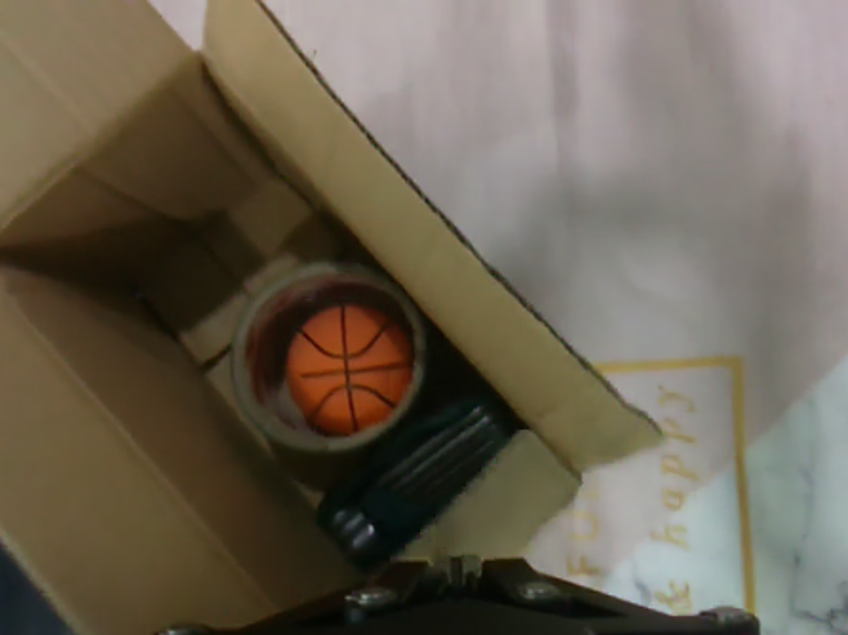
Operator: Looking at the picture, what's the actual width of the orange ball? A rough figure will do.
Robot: 5 cm
